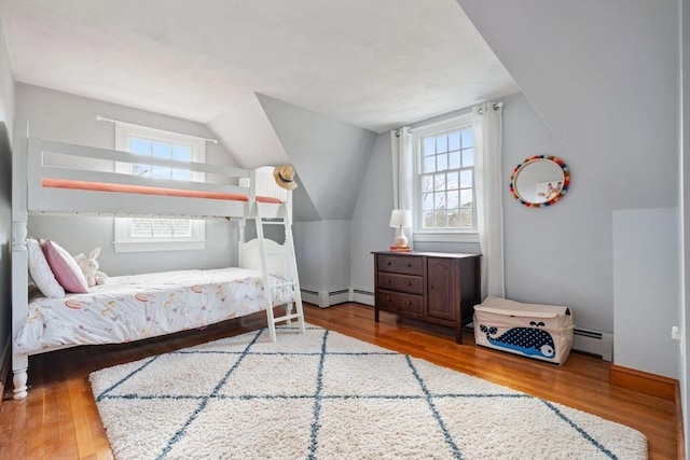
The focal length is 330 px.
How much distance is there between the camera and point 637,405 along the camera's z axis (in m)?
1.95

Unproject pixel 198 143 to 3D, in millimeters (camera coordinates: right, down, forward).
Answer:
(-1899, -1121, 4309)

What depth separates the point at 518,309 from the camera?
2984 mm

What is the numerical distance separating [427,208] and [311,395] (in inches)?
104

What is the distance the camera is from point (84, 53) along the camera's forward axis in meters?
2.58

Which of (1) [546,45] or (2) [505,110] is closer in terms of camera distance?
(1) [546,45]

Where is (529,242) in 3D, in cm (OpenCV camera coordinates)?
(174, 12, 312)

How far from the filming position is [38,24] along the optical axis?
7.24 feet

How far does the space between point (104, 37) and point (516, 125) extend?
3.46 meters

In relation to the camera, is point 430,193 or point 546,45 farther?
point 430,193

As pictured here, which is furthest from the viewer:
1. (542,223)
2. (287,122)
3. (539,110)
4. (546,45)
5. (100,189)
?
(287,122)

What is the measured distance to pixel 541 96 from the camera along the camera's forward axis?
1915 mm

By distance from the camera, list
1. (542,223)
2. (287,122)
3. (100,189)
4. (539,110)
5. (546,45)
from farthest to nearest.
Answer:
(287,122)
(542,223)
(100,189)
(539,110)
(546,45)

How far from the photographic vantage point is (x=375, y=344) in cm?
301

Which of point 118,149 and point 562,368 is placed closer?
point 562,368

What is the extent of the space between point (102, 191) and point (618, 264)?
3.68 metres

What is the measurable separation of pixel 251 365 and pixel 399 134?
10.0ft

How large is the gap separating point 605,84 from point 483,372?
6.41ft

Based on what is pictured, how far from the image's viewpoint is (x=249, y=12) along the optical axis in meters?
2.05

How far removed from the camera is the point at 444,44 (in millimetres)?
2389

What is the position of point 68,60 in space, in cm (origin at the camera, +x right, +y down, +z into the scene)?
(-226, -138, 271)

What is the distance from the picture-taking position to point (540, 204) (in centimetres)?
301

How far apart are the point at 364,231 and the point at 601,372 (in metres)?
2.93
